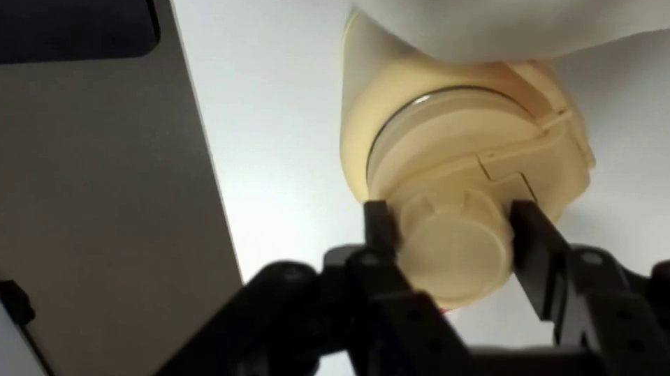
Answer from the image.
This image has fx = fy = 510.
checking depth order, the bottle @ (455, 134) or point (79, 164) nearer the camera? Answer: The bottle @ (455, 134).
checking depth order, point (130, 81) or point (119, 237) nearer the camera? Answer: Point (130, 81).
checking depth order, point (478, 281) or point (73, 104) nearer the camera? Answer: Point (478, 281).
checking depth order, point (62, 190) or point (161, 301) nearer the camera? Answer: Point (62, 190).
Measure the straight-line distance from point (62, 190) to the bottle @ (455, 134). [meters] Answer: Approx. 1.63 meters.
